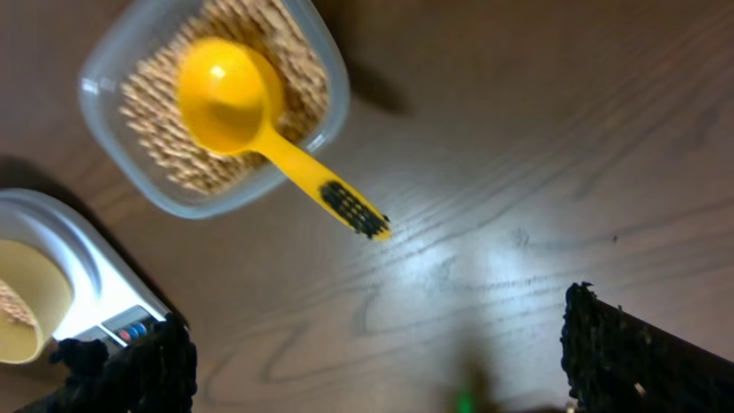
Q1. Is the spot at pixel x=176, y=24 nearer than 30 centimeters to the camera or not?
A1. Yes.

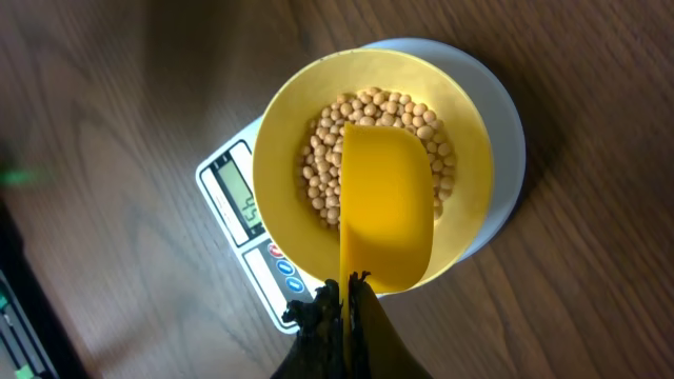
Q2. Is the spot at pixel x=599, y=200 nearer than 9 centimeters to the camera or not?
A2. No.

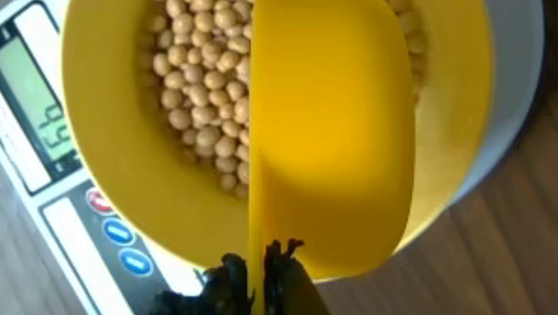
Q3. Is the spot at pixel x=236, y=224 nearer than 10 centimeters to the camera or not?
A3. No.

